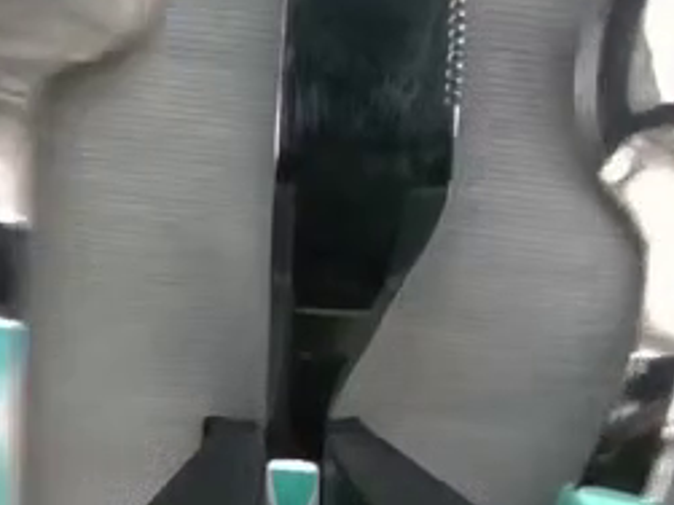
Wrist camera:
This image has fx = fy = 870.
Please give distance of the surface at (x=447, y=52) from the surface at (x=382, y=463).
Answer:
Roughly 0.043 m
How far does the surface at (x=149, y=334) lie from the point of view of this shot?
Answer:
Roughly 0.099 m
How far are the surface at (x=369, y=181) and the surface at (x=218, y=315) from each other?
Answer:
Roughly 0.023 m
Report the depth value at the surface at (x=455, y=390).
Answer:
Roughly 0.104 m
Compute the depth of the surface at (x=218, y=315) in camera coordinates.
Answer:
Roughly 0.099 m
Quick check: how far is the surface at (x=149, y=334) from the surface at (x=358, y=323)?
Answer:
Roughly 0.024 m
